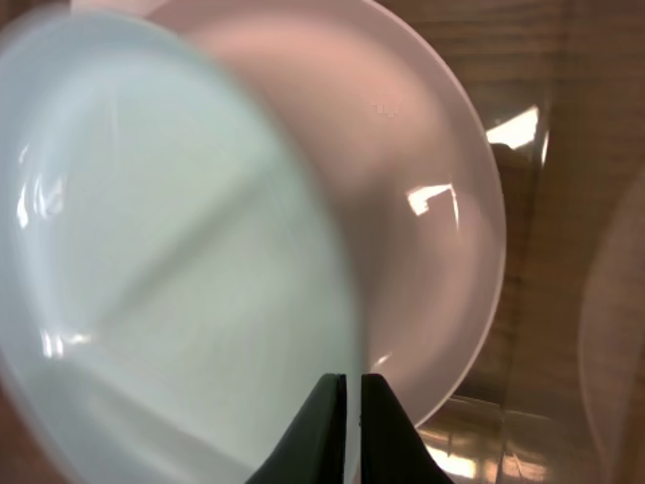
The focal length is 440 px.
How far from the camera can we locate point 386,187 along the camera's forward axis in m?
0.169

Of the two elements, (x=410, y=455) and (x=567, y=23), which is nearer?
(x=410, y=455)

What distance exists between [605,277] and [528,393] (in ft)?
0.176

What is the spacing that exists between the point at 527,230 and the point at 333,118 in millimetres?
85

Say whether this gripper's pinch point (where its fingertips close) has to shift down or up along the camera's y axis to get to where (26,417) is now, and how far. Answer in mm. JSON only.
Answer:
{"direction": "down", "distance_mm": 70}

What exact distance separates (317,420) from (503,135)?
131 millimetres

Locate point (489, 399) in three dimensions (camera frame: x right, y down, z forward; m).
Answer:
(0.068, 0.064, 0.174)

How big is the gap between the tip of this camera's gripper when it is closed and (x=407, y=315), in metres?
0.084

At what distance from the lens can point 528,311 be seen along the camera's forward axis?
0.164 metres

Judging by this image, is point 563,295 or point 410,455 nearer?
point 410,455

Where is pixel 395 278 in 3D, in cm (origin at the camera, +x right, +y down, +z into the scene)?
(2.9, 1.5, 17.2)

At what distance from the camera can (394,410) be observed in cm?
7.4

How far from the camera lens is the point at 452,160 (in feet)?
0.543

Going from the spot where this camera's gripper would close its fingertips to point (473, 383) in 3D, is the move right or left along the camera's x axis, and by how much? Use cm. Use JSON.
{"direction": "right", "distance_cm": 5.7}

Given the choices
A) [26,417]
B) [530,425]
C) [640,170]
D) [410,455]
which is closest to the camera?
[410,455]

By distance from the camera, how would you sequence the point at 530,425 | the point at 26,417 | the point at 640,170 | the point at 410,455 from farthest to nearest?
the point at 26,417 → the point at 530,425 → the point at 640,170 → the point at 410,455

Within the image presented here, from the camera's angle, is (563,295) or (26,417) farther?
(26,417)

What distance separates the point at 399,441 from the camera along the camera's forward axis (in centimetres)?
6.4

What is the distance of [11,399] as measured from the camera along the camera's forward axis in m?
0.269

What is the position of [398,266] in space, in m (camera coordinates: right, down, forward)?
(0.030, 0.010, 0.172)

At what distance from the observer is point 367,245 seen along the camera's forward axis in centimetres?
17.3

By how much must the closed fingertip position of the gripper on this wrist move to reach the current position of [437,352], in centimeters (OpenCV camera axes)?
(4.2, 1.1, 8.1)

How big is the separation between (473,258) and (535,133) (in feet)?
0.169

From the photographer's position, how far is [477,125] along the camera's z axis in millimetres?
162

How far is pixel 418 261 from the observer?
17.1 centimetres

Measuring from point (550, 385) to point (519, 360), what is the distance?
0.015 meters

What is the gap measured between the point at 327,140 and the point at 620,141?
0.105 metres
